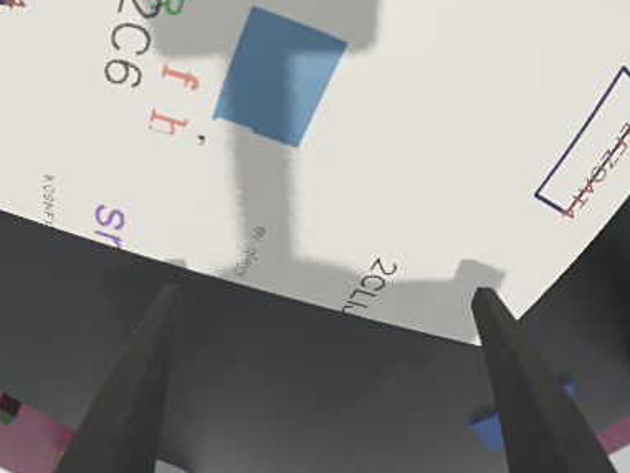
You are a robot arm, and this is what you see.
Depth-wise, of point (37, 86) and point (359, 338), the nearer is point (37, 86).
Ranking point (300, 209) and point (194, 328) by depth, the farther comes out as point (194, 328).
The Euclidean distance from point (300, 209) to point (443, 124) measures 4.8 centimeters.
